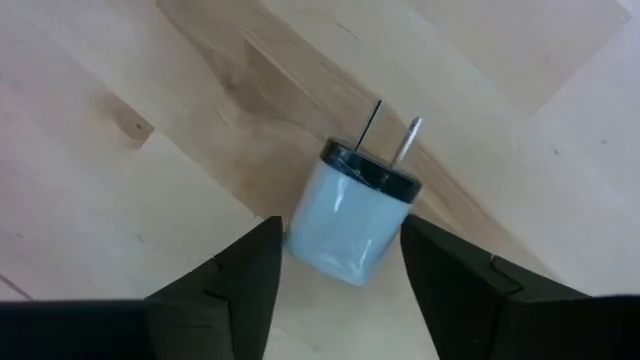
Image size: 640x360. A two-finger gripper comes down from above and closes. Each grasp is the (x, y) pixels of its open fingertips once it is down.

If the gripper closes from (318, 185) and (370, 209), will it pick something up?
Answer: No

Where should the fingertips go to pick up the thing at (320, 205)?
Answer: [[278, 165], [409, 228]]

